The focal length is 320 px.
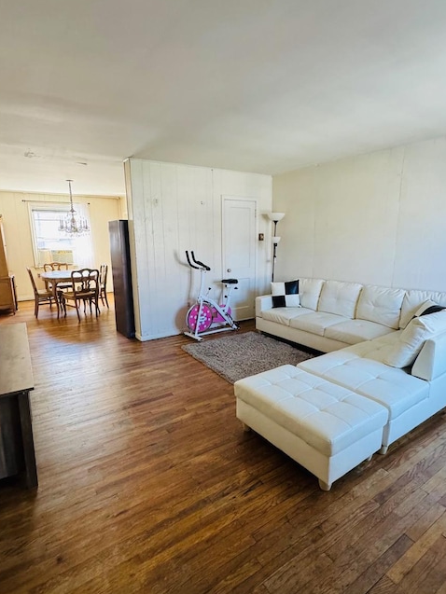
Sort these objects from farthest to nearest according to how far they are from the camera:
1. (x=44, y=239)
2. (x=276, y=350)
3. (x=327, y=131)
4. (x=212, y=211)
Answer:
(x=44, y=239) → (x=212, y=211) → (x=276, y=350) → (x=327, y=131)

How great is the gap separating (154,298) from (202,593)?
149 inches

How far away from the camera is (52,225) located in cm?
787

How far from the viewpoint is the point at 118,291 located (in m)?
5.07

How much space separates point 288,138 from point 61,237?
654 centimetres

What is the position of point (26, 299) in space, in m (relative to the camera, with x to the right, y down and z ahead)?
(-4.78, 0.07, 7.78)

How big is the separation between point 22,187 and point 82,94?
5.45m

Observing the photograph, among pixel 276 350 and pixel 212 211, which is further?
pixel 212 211

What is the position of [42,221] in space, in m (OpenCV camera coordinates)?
(-4.37, -1.83, 7.74)

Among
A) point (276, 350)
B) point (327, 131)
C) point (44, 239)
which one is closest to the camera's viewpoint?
point (327, 131)

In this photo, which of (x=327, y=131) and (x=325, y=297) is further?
(x=325, y=297)

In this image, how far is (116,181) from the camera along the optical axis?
6079 millimetres

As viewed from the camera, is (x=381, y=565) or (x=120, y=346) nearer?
(x=381, y=565)

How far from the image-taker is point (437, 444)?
2.34 metres

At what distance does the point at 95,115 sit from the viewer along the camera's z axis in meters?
2.82

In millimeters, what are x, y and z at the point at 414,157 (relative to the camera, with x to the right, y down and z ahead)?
(2224, -1623, 3693)

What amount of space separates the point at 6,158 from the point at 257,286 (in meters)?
4.28

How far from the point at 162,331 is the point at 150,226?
1.60 metres

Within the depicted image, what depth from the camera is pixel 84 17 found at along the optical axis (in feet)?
5.16

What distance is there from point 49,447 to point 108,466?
557 mm

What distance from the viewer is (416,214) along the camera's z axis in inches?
147

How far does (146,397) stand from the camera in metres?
3.06

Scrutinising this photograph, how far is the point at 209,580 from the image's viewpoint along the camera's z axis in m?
1.42
